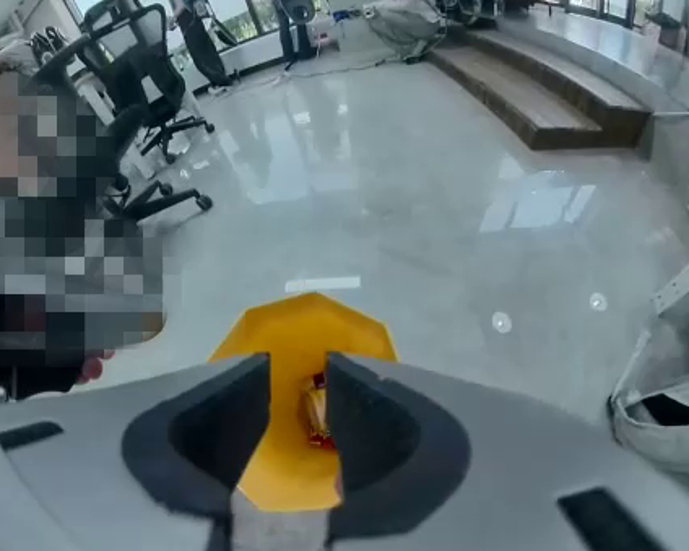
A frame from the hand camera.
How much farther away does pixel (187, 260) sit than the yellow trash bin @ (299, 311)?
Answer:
about 45.2 centimetres
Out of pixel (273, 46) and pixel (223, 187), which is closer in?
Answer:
pixel (223, 187)
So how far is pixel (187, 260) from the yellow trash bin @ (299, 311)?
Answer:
about 67.7 centimetres
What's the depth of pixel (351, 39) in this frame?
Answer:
about 190.5 centimetres
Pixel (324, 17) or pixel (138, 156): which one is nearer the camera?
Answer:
pixel (138, 156)
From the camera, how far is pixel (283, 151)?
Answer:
about 104.2 centimetres
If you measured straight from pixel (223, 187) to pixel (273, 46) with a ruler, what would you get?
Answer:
about 270.7 centimetres
